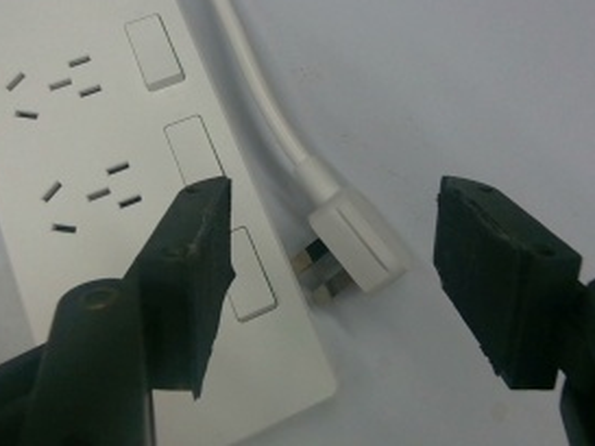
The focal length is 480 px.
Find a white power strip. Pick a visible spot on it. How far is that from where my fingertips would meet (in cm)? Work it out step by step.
Where the fingertips would meet: at (328, 212), depth ≈ 11.2 cm
White power strip: at (96, 120), depth ≈ 16.6 cm
Ahead = object depth - fingertip depth = 16.6 - 11.2 = 5.4 cm
Right of the fingertips ≈ -7.7 cm
Down from the fingertips ≈ -2.9 cm
Straight-line distance = √(ahead² + right² + down²) = √(5.4² + (-7.7)² + (-2.9)²) = 9.8 cm
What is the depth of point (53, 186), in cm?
16.0
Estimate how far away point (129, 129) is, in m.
0.166
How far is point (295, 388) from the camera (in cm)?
15.1
